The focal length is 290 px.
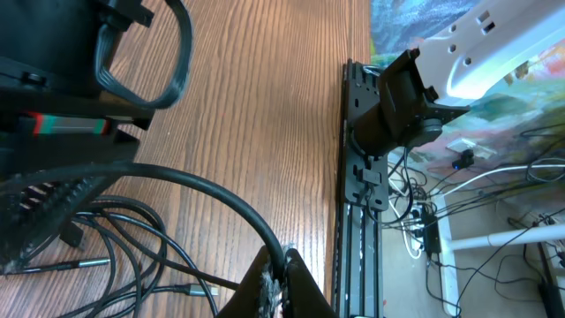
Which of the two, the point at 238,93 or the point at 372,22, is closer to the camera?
the point at 238,93

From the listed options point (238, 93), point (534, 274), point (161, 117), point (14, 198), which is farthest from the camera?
point (534, 274)

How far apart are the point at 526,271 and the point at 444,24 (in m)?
1.630

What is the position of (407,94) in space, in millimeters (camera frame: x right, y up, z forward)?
(123, 65, 283)

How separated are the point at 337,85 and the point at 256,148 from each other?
0.638 ft

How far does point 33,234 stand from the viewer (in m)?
0.125

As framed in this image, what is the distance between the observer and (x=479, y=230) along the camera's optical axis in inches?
65.39

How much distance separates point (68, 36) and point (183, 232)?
0.236 m

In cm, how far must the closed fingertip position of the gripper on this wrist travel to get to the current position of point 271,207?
25.4

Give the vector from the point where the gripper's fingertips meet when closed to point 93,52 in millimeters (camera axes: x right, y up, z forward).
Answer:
(-71, 74, 12)

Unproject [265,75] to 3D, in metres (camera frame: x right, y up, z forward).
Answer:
(-0.026, 0.123, 0.420)

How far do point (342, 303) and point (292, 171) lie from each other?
165mm

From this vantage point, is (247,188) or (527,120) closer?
(247,188)

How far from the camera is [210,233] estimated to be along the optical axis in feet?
1.015

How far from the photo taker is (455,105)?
0.862 feet

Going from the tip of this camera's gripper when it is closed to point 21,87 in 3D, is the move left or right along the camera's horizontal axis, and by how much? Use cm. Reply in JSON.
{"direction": "left", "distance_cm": 8.1}

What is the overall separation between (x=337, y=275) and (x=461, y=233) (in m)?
1.597

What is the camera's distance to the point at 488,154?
1.435m

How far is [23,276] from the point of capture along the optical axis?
0.781 ft

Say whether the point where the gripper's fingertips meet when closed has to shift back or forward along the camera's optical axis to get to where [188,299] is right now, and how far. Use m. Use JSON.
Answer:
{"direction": "forward", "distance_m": 0.183}

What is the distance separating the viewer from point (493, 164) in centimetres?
151.0

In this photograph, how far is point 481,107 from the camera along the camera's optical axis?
1172mm

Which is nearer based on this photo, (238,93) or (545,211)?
(238,93)

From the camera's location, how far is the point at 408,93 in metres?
0.282

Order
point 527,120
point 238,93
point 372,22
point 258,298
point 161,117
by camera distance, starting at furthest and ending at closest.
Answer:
point 527,120, point 372,22, point 238,93, point 161,117, point 258,298

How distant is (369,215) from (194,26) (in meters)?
0.355

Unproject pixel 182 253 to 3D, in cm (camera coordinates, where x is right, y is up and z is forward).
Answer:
(-10.1, -9.5, 28.7)
